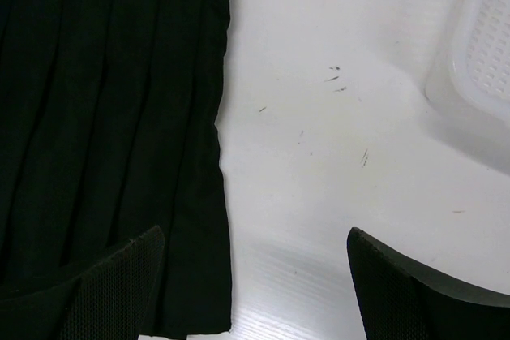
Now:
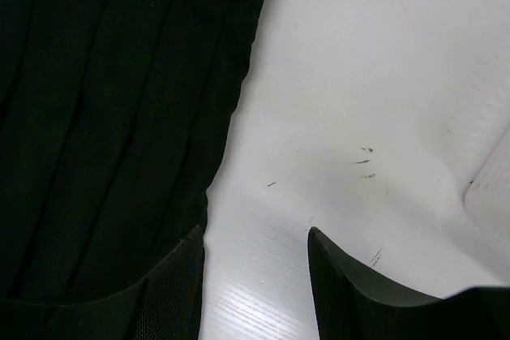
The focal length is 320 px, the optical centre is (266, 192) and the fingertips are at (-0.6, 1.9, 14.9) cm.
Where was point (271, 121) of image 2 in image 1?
[254, 59]
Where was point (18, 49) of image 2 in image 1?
[54, 34]
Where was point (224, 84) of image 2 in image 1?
[213, 31]
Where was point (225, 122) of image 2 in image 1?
[220, 59]
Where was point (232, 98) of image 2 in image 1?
[221, 40]
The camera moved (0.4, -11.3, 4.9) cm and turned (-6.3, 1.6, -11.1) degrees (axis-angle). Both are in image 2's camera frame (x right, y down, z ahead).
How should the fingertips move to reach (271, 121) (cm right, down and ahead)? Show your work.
Same point in image 1: (254, 59)
Lens distortion: small
With the camera's turn undone = (254, 59) rotated by (6.3, -1.6, 11.1) degrees = (275, 15)
Parallax in y = 15 - 121 = -106 px
Pixels from centre = 15 - 192 = -177 px
Depth = (focal length * move down - pixels from centre * move ahead) / parallax = (320 * (-11.3) - (-177) * 4.9) / (-106) = (-3616 - (-867.3)) / (-106) = -2748.7 / (-106) = 25.9 cm
Right of the camera = (x - centre x) * depth / focal length = (271 - 266) * 25.9 / 320 = 0.4 cm
Down from the camera = (y - centre y) * depth / focal length = (121 - 192) * 25.9 / 320 = -5.7 cm
From the fingertips = (right, down, depth) - fingertips = (0.4, -5.7, 25.9) - (-0.6, 1.9, 14.9) = (1.0, -7.6, 11.0) cm
If I closed now, would that point be between the fingertips? no
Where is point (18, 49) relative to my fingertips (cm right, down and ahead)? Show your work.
Same point in image 1: (54, 34)
Lens distortion: small
With the camera's turn undone = (54, 34) rotated by (6.3, -1.6, 11.1) degrees = (66, -59)
Parallax in y = -59 - 49 = -108 px
Pixels from centre = -59 - 192 = -251 px
Depth = (focal length * move down - pixels from centre * move ahead) / parallax = (320 * (-11.3) - (-251) * 4.9) / (-108) = (-3616 - (-1229.9)) / (-108) = -2386.1 / (-108) = 22.1 cm
Right of the camera: about -17.4 cm
Down from the camera: about -10.0 cm
From the fingertips = (right, down, depth) - fingertips = (-17.4, -10.0, 22.1) - (-0.6, 1.9, 14.9) = (-16.8, -11.9, 7.2) cm
If I closed now, would that point be between the fingertips? no
